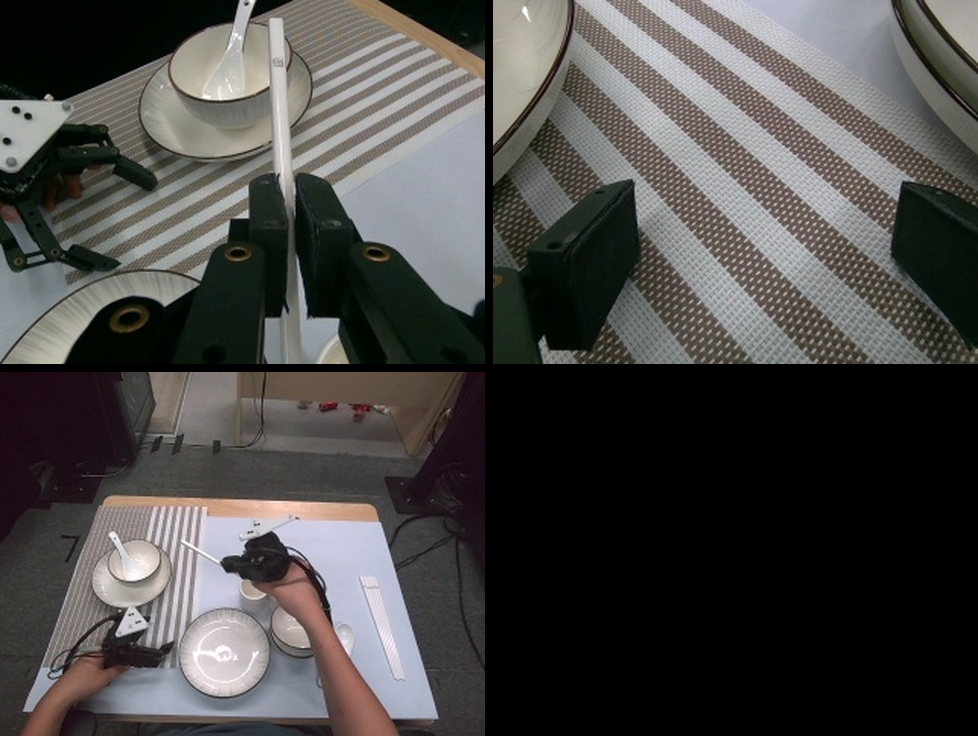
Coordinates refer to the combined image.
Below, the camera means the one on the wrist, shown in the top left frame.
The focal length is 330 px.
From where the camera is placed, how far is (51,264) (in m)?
0.297

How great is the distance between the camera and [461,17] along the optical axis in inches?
49.87

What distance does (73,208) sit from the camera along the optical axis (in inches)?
12.85

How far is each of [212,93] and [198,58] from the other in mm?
39

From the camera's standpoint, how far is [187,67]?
13.01 inches

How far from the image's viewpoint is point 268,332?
0.764 feet

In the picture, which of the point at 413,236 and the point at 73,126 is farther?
the point at 73,126

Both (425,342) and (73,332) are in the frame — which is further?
(73,332)

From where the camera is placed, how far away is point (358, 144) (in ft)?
1.027

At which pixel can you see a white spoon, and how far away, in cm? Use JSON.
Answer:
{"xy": [232, 52], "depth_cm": 33.2}

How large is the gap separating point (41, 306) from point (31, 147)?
0.469 feet

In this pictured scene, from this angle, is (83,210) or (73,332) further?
(83,210)

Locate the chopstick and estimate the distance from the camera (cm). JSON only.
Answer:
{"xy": [278, 114], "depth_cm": 11.8}

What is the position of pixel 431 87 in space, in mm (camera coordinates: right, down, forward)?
(201, -101, 339)

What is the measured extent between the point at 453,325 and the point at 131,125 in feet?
1.237

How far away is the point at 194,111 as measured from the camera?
296 millimetres

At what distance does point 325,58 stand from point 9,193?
343mm

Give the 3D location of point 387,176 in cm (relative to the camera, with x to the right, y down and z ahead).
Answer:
(13.0, -0.5, 28.8)

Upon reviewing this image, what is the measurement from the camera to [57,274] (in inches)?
11.45

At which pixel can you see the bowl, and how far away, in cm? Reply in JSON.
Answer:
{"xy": [199, 79], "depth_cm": 34.4}

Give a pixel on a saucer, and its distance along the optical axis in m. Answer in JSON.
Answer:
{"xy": [167, 117], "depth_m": 0.357}
